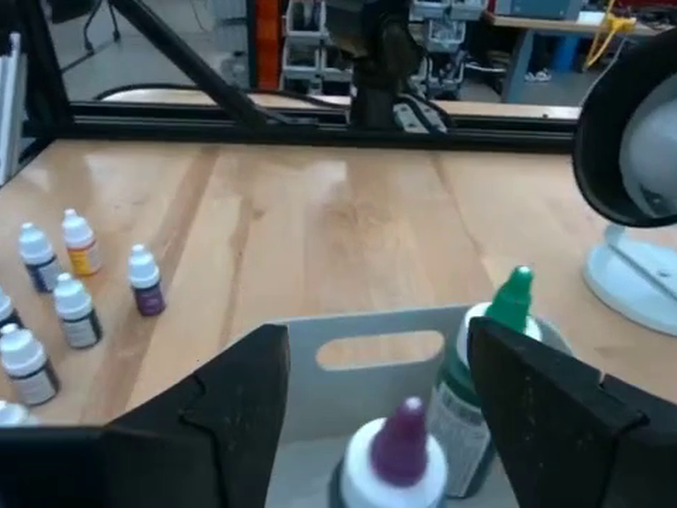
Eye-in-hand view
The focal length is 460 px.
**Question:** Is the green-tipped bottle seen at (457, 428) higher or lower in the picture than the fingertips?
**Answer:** Lower.

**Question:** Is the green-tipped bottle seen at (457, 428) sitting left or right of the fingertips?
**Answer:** Right.

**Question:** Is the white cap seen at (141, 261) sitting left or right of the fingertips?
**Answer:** Left.

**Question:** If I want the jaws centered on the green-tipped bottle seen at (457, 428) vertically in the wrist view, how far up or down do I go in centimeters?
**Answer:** Down 6.9 cm.

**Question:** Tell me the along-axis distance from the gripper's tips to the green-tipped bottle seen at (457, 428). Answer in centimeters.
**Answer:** Approximately 4.6 cm.

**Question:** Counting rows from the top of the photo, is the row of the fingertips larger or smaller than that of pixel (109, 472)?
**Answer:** Smaller.

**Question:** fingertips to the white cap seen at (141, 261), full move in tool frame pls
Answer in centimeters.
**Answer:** Left 12.9 cm, down 4.4 cm, forward 16.1 cm.

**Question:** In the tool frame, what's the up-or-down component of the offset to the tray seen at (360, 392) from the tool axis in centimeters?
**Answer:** Down 8.1 cm.

